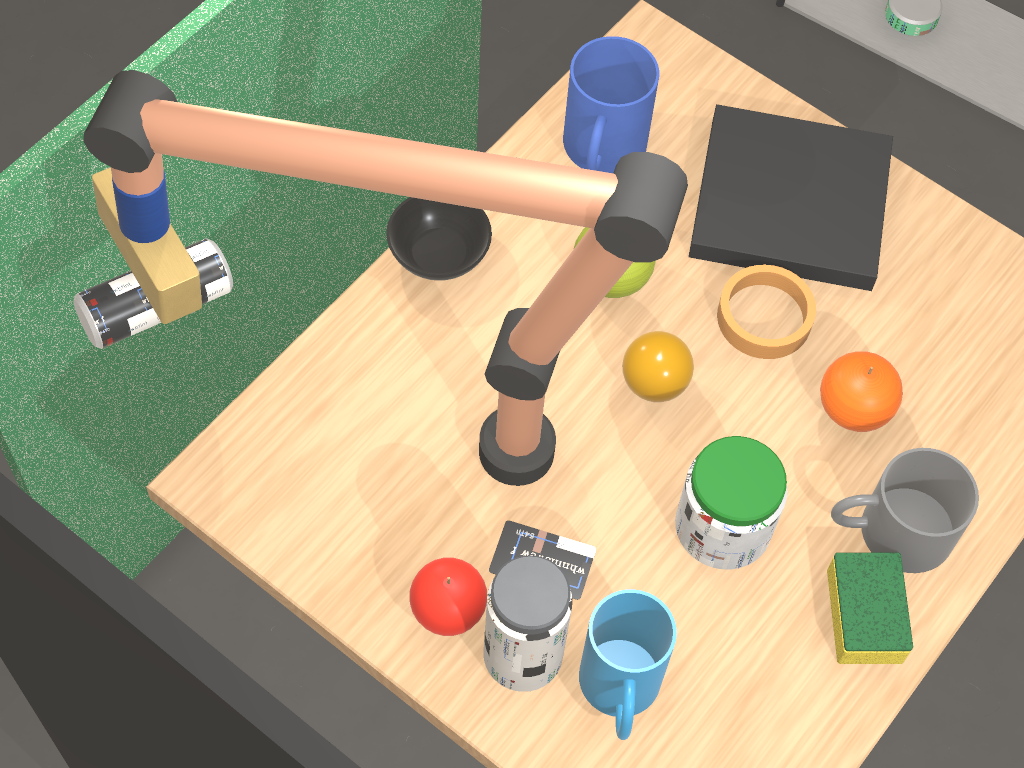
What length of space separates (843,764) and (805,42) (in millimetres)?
1550

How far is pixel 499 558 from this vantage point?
157.4 centimetres

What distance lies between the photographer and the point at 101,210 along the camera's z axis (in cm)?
151.4

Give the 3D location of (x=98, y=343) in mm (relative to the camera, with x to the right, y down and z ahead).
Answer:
(-363, -36, 1541)

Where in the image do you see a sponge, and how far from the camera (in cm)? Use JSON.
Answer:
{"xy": [869, 608], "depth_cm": 152.3}

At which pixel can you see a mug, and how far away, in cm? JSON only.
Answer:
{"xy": [630, 644], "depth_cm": 153.6}

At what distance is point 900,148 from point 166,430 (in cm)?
122.9

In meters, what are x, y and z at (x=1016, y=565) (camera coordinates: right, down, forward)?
(0.674, 0.243, 2.347)

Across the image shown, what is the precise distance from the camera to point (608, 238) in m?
1.233

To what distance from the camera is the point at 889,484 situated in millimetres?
1602

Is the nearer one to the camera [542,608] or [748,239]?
[542,608]

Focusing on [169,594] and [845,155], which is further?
[169,594]

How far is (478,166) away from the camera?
4.110ft

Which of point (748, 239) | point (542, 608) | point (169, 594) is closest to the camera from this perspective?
point (542, 608)

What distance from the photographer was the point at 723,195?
1.744 m

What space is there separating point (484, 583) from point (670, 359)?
0.273m

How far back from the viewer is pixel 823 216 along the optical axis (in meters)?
1.737

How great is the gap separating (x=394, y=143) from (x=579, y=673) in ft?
1.672

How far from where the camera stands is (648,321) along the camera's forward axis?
1.701 metres
